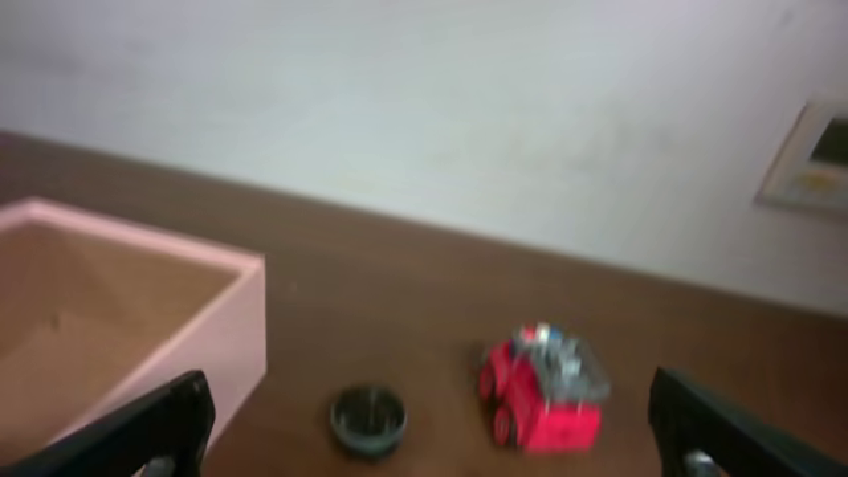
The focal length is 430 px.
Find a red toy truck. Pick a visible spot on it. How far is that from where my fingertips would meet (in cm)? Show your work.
Where the fingertips would meet: at (419, 394), depth ~ 9.5 cm
Red toy truck: at (543, 384), depth ~ 27.7 cm
Ahead = object depth - fingertip depth = 27.7 - 9.5 = 18.2 cm
Right of the fingertips ~ 8.0 cm
Down from the fingertips ~ 6.1 cm
Total distance = sqrt(ahead**2 + right**2 + down**2) = sqrt(18.2**2 + 8.0**2 + 6.1**2) = 20.8 cm
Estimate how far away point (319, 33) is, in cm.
57.0
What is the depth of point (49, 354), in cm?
31.8
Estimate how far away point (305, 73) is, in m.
0.594
